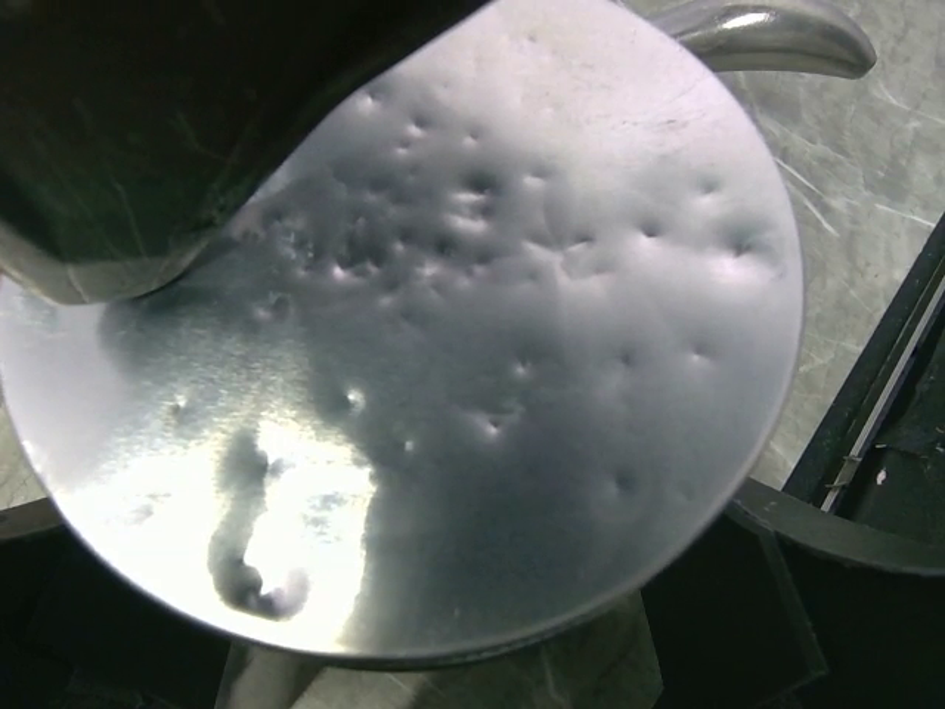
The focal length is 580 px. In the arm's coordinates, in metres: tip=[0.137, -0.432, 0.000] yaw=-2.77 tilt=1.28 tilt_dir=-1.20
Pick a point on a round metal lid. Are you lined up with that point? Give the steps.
Round metal lid: pixel (474, 368)
Spot straight below the gripper: (447, 426)
Error right in the picture: about 0.006 m
Error up in the picture: about -0.021 m, ignoring height (the point only appears above the landing spot because of the viewpoint)
Picture right, in the arm's axes = (cos(yaw), sin(yaw)) = (cos(-2.77), sin(-2.77)) = (-0.932, -0.363)
Picture up, in the arm's axes = (-sin(yaw), cos(yaw)) = (0.363, -0.932)
Move = error right * picture right + error up * picture up = 0.006 * (-0.932, -0.363) + (-0.021) * (0.363, -0.932) = (-0.013, 0.017) m
Target = tip + move = (0.137, -0.432) + (-0.013, 0.017) = (0.124, -0.415) m
Length of the move = sqrt((-0.013)^2 + 0.017^2) = 0.021 m
Lined up (within 0.02 m)? 0.021 >= 0.02, so no
